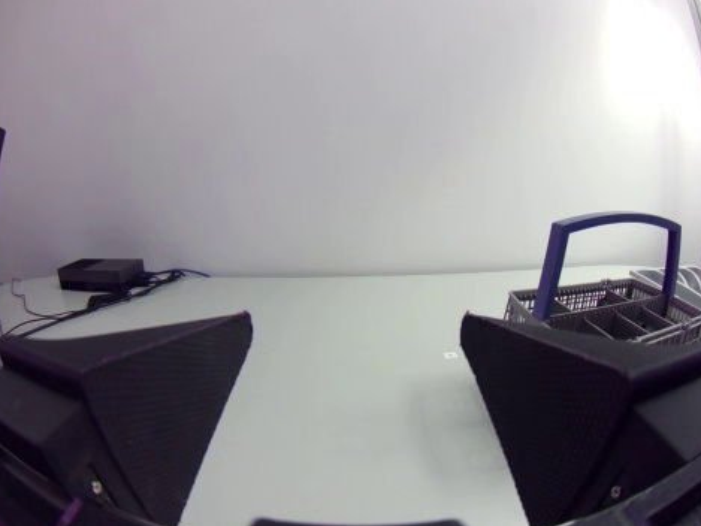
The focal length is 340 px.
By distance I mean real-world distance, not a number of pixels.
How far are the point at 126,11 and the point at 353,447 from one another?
1128 mm

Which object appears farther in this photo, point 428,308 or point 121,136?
point 121,136

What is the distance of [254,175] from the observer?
75.2 cm

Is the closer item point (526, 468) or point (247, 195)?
point (526, 468)

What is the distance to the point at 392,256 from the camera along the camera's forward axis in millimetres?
811

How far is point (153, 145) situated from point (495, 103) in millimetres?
866

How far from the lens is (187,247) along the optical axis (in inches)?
31.57

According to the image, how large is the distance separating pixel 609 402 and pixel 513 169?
0.835 m

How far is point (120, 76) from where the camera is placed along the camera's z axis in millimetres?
660

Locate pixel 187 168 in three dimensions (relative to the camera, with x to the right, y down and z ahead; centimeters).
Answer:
(-40.3, -22.8, 74.3)

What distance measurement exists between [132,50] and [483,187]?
1005 mm

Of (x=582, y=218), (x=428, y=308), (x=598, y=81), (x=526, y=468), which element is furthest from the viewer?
(x=598, y=81)

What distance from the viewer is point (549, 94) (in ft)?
2.268

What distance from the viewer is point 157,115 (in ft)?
2.300

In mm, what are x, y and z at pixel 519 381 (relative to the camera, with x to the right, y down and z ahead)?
(41, 30, 72)

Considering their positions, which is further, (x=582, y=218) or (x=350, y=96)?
(x=350, y=96)

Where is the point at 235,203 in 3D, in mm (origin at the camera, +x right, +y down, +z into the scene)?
(-277, -139, 772)

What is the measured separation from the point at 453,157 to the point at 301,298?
471 millimetres

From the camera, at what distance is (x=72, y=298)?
0.616 m

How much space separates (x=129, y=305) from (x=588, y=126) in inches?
48.21

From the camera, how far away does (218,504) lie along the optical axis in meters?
0.212

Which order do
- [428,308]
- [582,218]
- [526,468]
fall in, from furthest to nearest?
[428,308]
[582,218]
[526,468]

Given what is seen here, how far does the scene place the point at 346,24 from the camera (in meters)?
0.648
